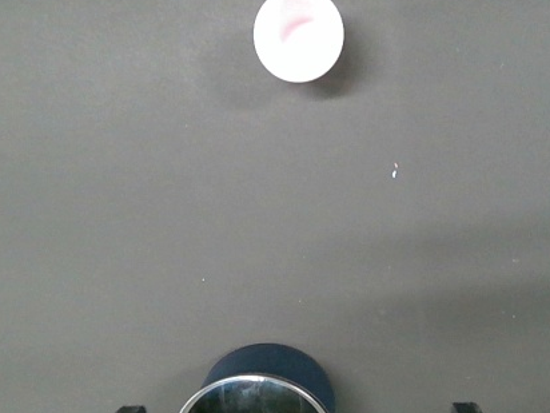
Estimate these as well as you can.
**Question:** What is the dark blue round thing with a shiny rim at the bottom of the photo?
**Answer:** It looks like a dark blue round container, perhaps a pot or a cup, though only part of it is in view.

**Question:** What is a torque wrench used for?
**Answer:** It is used to tighten a bolt or nut to a set torque.

**Question:** How much farther from the viewer is the spot at (0, 110) than the spot near (298, 35)? In centimetres, please. Round it.
**Answer:** 10

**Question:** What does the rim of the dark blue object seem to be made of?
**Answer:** It seems to be made of shiny, silvery metal.

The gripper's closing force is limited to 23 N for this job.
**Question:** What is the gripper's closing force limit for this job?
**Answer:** 23 N

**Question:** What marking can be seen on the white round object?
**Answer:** A faint pink smear

